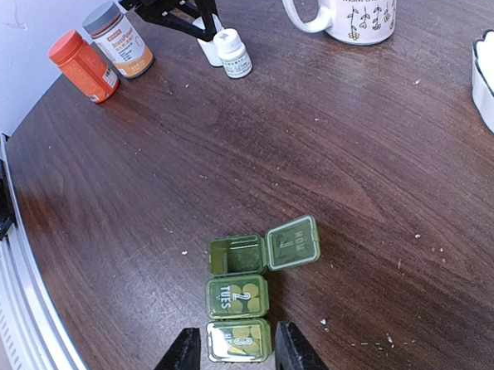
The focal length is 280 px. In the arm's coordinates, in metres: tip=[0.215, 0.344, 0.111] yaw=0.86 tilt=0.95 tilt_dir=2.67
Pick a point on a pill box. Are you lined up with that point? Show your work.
Pill box: at (239, 295)
Spot straight below the gripper: (284, 329)
Gap right in the picture ≈ -0.024 m
Gap up in the picture ≈ 0.024 m
Picture right, in the arm's axes = (cos(yaw), sin(yaw)) = (cos(0.86), sin(0.86)) = (0.652, 0.758)
Picture up, in the arm's axes = (-sin(yaw), cos(yaw)) = (-0.758, 0.652)
Move = gap right × picture right + gap up × picture up = -0.024 × (0.652, 0.758) + 0.024 × (-0.758, 0.652) = (-0.034, -0.003) m
New position = tip + move = (0.215, 0.344) + (-0.034, -0.003) = (0.181, 0.341) m
Length of the move = √((-0.034)² + (-0.003)²) = 0.034 m
Lined up (within 0.02 m)? 0.034 ≥ 0.02, so no
